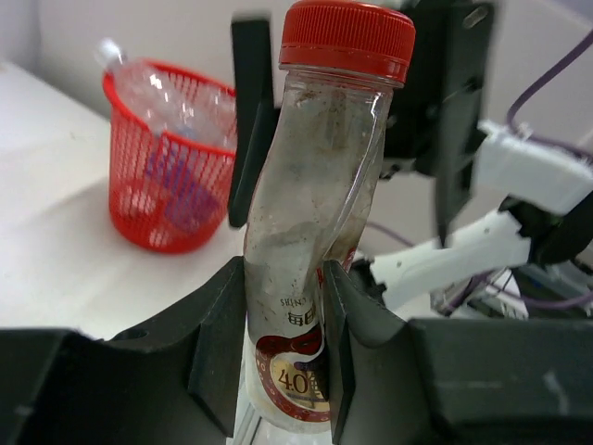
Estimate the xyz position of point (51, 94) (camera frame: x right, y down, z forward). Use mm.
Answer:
(-519, -280, 750)

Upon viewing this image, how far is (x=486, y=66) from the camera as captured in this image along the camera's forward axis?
0.612 ft

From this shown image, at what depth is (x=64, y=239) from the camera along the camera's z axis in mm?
505

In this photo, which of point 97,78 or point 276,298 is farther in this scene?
point 97,78

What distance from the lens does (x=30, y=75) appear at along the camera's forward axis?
0.761m

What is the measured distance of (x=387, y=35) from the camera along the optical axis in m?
0.112

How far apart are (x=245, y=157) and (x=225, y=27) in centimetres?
59.3

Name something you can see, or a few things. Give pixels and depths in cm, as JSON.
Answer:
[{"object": "red-capped bottle", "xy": [320, 185], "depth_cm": 12.8}]

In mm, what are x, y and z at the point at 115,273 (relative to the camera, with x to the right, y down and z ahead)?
(-257, 65, 502)

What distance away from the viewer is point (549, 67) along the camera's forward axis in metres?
0.580

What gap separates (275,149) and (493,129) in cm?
31.7

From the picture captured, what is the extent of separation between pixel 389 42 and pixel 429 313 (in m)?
0.728

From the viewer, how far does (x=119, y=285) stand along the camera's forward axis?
0.493 meters

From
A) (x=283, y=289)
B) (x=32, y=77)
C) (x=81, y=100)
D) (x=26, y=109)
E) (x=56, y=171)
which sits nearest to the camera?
(x=283, y=289)

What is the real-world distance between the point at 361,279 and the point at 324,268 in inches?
13.97

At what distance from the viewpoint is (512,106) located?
61.7 cm

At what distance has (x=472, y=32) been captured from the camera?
18.2 centimetres

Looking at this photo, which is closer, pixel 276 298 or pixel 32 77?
pixel 276 298
